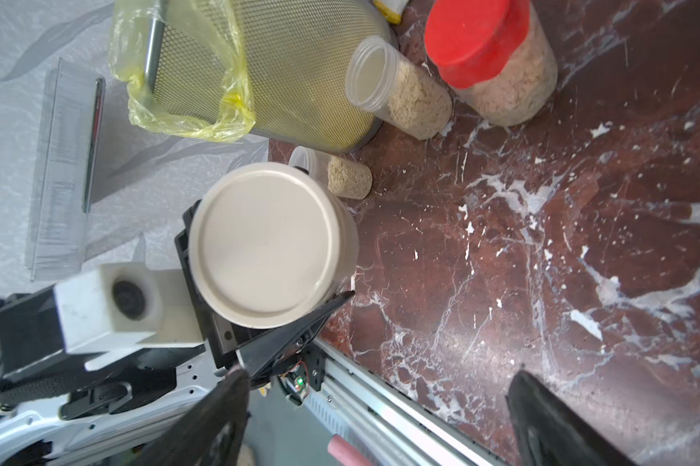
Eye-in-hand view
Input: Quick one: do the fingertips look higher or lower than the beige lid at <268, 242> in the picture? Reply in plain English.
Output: In the picture, the fingertips appear lower than the beige lid at <268, 242>.
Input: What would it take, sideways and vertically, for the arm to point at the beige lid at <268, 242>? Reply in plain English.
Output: 5.7 cm to the left and 1.8 cm up in the gripper frame.
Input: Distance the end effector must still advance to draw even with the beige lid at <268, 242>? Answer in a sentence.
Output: It's 6.0 cm.
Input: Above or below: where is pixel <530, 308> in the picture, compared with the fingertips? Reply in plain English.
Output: Pixel <530, 308> appears above the fingertips in the picture.
